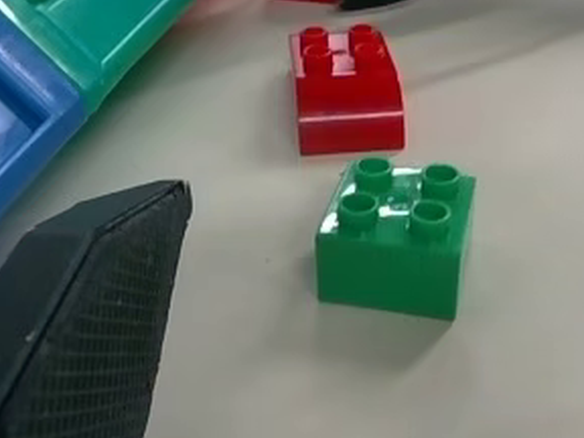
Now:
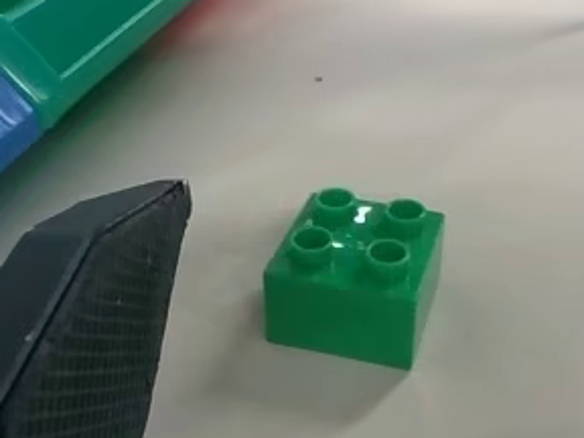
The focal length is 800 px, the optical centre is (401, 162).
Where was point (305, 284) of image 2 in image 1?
[353, 245]
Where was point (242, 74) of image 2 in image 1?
[258, 56]
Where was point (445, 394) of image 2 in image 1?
[488, 341]
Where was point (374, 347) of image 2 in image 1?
[420, 301]
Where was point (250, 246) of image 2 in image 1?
[289, 216]
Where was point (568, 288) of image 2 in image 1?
out of view
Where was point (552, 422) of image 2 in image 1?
out of view
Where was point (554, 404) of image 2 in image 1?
out of view
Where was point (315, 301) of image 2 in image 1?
[364, 260]
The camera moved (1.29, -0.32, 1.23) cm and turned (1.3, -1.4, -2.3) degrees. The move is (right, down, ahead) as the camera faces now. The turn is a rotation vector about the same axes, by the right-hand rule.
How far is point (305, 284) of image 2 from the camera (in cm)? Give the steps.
Match in image 1: (353, 245)
Lens distortion: small
Corrected for the turn = (353, 245) rotated by (-1.3, 1.4, 2.3) degrees = (369, 262)
Disparity in x = 369 − 305 = 64 px
Pixels from centre = 369 − 401 = -32 px
Depth = (focal length × move right − pixels from centre × move ahead) / disparity = (800 × 1.29 − (-32) × 1.23) / 64 = (1032 − (-39.36)) / 64 = 1071.36 / 64 = 16.7 cm
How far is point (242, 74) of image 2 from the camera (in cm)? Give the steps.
Match in image 1: (258, 56)
Lens distortion: small
Corrected for the turn = (258, 56) rotated by (-1.3, 1.4, 2.3) degrees = (282, 70)
Disparity in x = 282 − 242 = 40 px
Pixels from centre = 282 − 401 = -119 px
Depth = (focal length × move right − pixels from centre × move ahead) / disparity = (800 × 1.29 − (-119) × 1.23) / 40 = (1032 − (-146.37)) / 40 = 1178.37 / 40 = 29.5 cm
